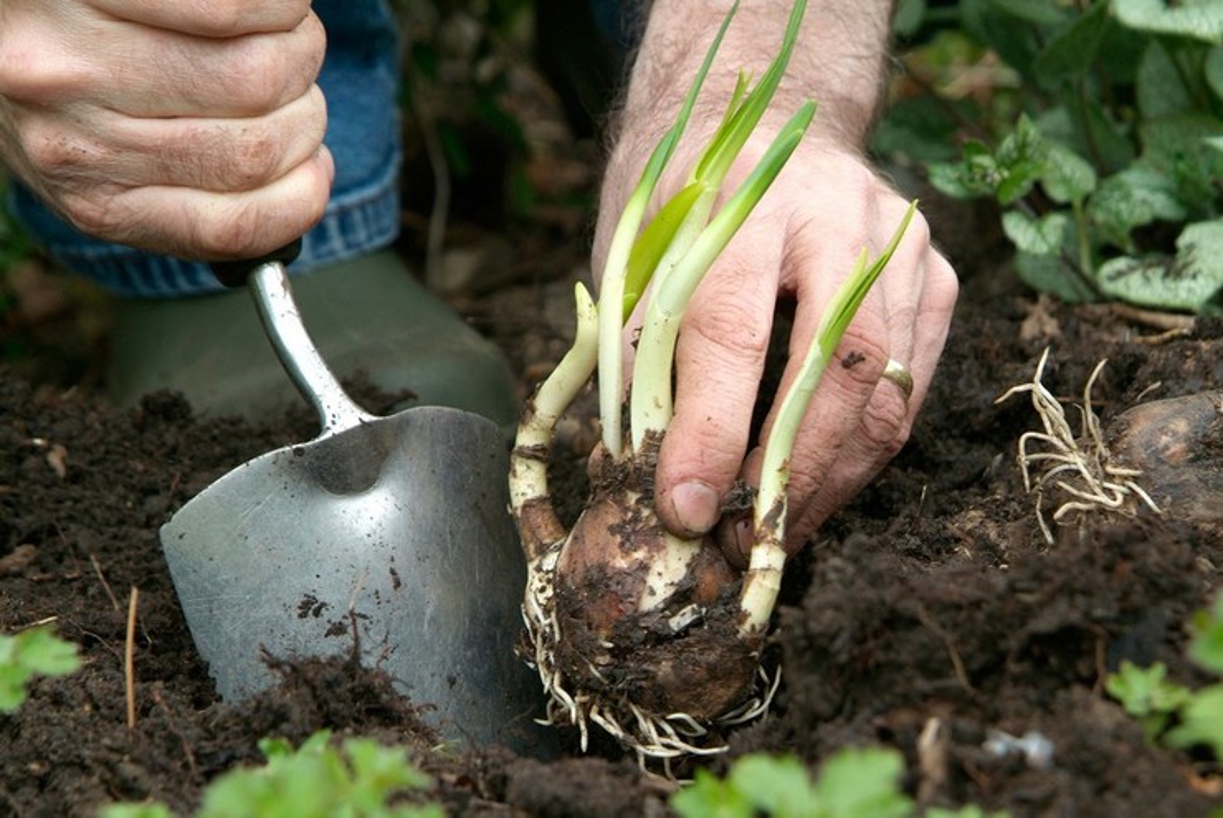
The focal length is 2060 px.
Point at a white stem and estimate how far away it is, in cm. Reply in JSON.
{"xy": [552, 405], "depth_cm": 51.5}
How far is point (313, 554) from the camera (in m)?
0.525
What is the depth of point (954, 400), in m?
0.573
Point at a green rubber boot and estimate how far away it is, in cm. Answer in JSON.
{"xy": [339, 328], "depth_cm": 69.5}
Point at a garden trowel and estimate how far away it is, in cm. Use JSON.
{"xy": [364, 551], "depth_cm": 52.6}
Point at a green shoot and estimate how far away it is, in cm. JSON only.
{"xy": [787, 433], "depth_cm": 47.5}
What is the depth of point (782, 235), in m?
0.502
